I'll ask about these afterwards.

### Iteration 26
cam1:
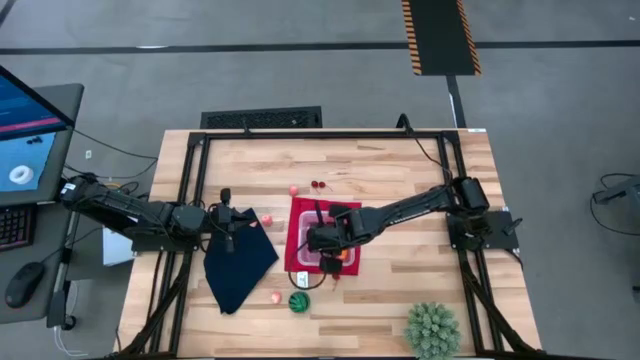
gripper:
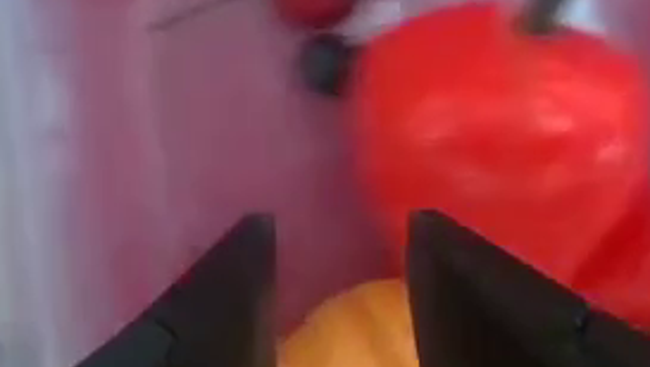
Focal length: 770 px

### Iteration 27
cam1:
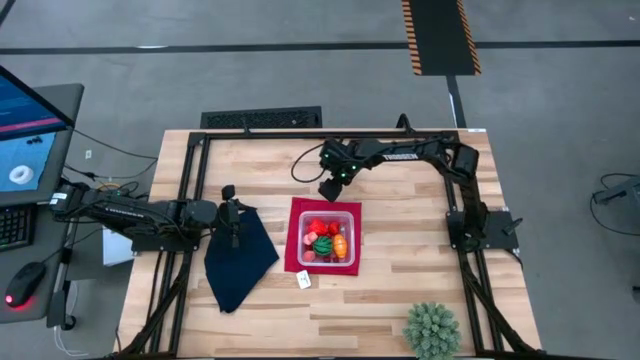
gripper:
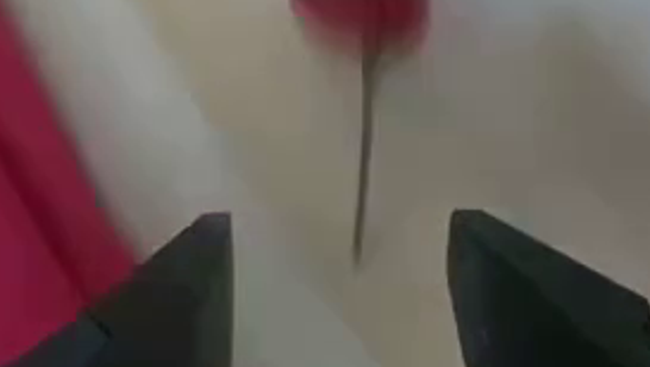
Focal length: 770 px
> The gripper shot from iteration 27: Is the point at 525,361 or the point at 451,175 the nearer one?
The point at 525,361
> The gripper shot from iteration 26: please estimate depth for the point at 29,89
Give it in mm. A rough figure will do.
116 mm
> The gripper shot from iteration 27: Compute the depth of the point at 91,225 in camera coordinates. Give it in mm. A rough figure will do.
133 mm
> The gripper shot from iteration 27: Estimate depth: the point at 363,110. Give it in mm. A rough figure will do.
132 mm
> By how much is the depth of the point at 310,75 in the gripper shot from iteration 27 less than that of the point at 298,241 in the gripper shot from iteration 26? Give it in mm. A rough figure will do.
53 mm
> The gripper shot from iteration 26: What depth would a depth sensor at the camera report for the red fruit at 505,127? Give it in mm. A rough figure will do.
136 mm
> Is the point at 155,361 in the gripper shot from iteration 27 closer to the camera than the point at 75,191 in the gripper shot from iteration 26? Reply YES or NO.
YES
